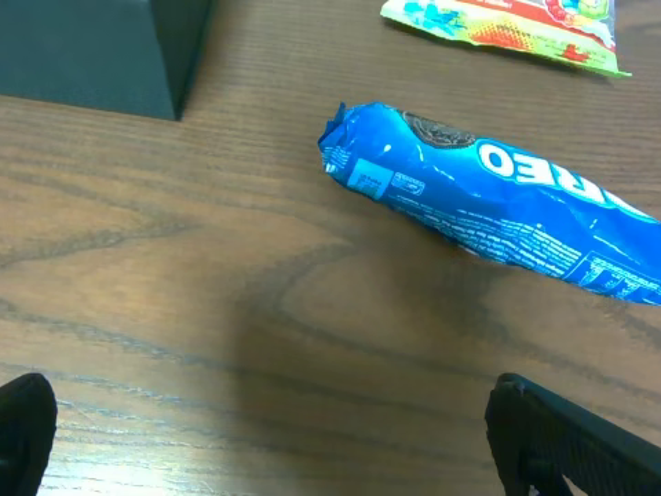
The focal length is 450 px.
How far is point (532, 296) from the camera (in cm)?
21.5
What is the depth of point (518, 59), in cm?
27.2
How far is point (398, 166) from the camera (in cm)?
19.7
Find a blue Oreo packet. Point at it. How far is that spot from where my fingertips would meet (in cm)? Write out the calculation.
Where the fingertips would meet: pixel (267, 410), depth: about 9.5 cm
Blue Oreo packet: pixel (518, 208), depth: about 19.1 cm
Ahead = object depth - fingertip depth = 19.1 - 9.5 = 9.6 cm
Right of the fingertips: about 10.8 cm
Down from the fingertips: about -5.1 cm
Distance = sqrt(ahead^2 + right^2 + down^2) = sqrt(9.6^2 + 10.8^2 + (-5.1)^2) = 15.3 cm
